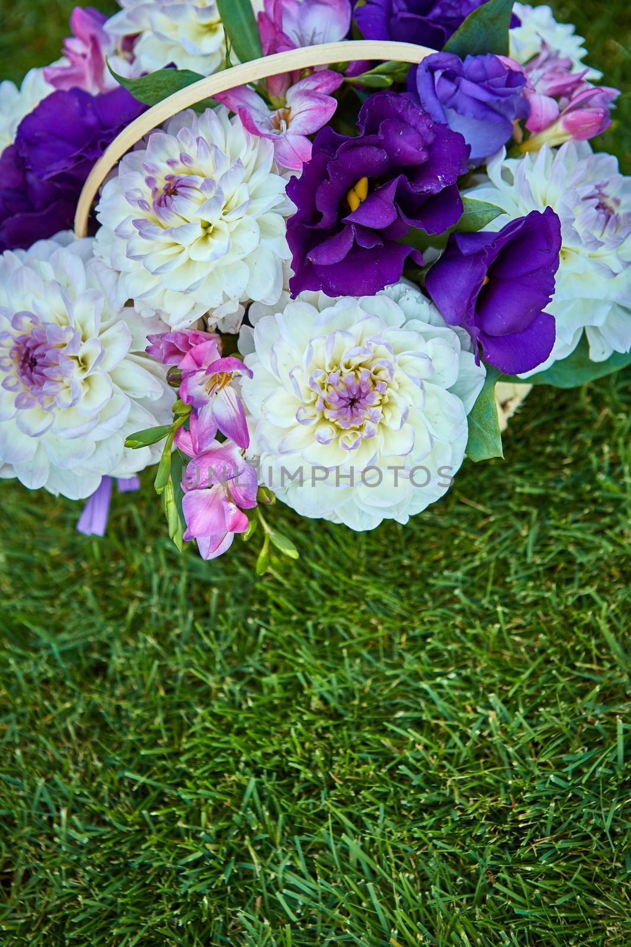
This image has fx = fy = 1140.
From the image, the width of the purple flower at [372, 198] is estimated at seven centimetres.
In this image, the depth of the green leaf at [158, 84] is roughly fifty-six centimetres.
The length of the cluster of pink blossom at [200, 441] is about ten centimetres.
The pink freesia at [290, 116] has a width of five centimetres.
